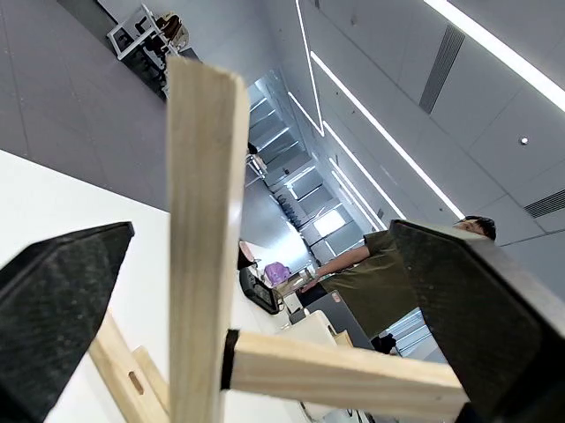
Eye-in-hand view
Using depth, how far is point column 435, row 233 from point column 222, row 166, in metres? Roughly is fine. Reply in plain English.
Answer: The distance of point column 435, row 233 from point column 222, row 166 is about 0.06 m.
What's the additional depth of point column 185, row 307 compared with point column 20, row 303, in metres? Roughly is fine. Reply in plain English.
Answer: Relative to point column 20, row 303, point column 185, row 307 is further back by 0.02 m.
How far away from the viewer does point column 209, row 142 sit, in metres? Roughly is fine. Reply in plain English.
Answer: In camera coordinates, point column 209, row 142 has a depth of 0.06 m.
